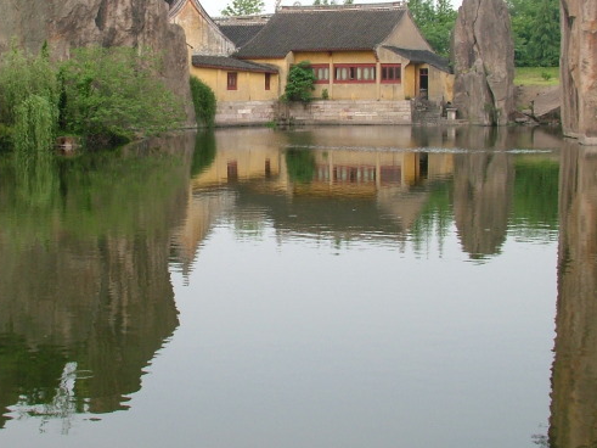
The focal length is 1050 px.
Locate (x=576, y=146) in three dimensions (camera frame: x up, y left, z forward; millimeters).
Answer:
(2329, -8263, 31922)

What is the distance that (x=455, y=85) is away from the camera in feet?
174

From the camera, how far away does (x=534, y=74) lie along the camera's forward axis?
198 feet

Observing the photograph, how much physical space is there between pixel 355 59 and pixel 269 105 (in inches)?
209

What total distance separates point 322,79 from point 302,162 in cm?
2751

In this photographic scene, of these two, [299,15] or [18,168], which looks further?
[299,15]

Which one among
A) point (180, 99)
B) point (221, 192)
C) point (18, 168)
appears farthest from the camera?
point (180, 99)

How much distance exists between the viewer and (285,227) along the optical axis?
47.8ft

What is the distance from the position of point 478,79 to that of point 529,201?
35.1m

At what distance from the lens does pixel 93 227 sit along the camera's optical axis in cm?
1377

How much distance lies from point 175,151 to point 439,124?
2427 cm

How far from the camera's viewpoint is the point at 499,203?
17454 mm

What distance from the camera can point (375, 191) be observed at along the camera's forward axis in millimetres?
19313

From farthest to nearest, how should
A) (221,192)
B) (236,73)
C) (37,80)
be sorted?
(236,73) > (37,80) > (221,192)

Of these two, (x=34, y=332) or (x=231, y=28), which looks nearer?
(x=34, y=332)

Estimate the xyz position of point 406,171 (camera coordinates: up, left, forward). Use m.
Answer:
(1.21, -2.44, 24.02)

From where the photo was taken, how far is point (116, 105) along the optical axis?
29.9 metres

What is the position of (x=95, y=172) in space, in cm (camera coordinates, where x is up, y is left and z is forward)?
(109, 431, 2204)

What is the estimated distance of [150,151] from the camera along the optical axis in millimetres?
29427

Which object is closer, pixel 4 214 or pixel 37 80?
pixel 4 214

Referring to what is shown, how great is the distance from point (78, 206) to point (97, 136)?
1527 cm

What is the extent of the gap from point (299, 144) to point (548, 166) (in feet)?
38.0

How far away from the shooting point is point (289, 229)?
1433 centimetres
